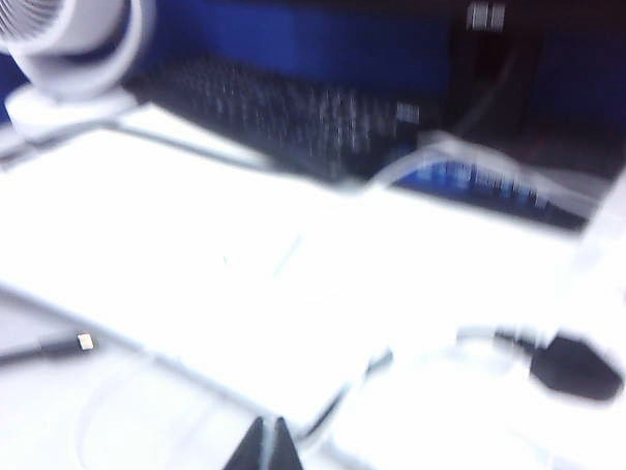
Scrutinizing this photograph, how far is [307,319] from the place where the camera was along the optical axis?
308mm

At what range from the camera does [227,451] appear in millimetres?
288

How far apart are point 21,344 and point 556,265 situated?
0.40m

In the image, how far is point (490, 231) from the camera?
377mm

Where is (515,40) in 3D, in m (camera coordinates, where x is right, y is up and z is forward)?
(0.173, 0.165, 0.405)

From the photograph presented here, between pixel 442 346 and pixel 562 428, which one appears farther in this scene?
pixel 442 346

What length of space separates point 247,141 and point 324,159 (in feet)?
0.35

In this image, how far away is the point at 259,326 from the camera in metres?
0.30

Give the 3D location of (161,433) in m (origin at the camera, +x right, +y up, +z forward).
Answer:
(-0.095, -0.125, 0.297)

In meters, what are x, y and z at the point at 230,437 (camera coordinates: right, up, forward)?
(-0.052, -0.127, 0.296)

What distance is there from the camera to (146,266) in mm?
357

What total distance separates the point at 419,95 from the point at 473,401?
1.278 feet

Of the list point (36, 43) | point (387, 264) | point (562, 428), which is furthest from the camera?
point (36, 43)

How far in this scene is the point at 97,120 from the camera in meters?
0.61

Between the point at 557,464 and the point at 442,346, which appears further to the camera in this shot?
the point at 442,346

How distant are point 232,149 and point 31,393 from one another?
0.29 meters

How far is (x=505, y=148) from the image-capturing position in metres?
0.46

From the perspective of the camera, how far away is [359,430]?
0.805 ft

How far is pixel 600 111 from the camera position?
0.50 m

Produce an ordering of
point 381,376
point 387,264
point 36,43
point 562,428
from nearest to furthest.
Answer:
point 562,428
point 381,376
point 387,264
point 36,43

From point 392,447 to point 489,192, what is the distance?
24.7 cm

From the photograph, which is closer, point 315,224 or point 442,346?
point 442,346

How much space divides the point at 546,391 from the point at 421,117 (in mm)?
312
